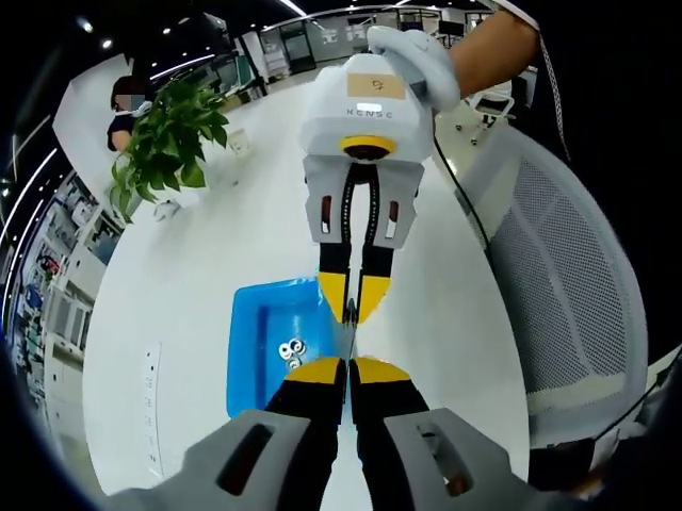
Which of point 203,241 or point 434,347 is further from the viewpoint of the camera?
point 203,241

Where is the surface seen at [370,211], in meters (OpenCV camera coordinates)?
(0.019, -0.034, 0.166)

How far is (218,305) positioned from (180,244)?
0.815ft

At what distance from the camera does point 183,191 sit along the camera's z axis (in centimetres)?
47.9

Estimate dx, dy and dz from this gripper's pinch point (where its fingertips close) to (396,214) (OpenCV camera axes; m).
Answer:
(0.033, -0.088, 0.039)

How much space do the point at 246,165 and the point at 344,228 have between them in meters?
0.553

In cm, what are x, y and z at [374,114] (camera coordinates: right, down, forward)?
(1.2, -5.9, 8.0)

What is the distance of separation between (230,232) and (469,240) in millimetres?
435

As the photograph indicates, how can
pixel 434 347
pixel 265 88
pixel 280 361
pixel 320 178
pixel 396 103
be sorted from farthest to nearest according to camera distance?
pixel 265 88, pixel 280 361, pixel 434 347, pixel 320 178, pixel 396 103

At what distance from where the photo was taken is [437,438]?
0.043 metres

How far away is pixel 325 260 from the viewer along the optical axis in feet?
0.533

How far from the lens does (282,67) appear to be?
4.064 m

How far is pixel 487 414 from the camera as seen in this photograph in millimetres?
170

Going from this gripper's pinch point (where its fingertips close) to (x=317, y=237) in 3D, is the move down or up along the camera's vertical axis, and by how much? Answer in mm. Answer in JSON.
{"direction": "up", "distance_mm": 72}

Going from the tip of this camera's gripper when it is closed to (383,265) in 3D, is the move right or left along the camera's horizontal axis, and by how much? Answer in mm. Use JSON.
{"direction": "right", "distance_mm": 24}

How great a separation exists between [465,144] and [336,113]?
2.175 metres

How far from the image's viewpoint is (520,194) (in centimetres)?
25.6

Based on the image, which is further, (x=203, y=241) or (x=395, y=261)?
(x=203, y=241)

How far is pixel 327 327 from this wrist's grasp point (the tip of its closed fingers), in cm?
14.2

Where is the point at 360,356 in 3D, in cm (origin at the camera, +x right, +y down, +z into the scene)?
(1.8, 11.6, 24.5)

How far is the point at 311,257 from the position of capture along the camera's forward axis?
34.0 centimetres

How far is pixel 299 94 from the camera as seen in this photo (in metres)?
0.981

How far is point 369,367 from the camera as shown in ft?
0.314

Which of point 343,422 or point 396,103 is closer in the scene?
point 396,103

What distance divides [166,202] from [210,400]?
0.574 m

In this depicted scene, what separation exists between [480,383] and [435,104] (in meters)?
0.271

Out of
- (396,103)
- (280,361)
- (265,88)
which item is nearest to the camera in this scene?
(396,103)
